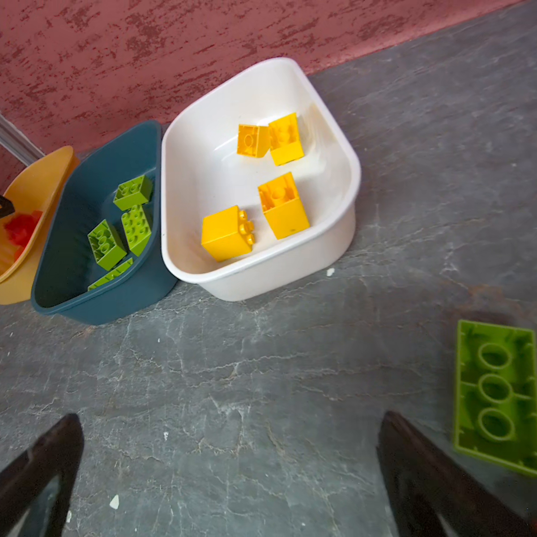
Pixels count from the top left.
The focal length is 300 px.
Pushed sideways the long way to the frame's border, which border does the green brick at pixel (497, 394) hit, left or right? left
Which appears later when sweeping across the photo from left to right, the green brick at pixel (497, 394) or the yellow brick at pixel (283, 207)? the green brick
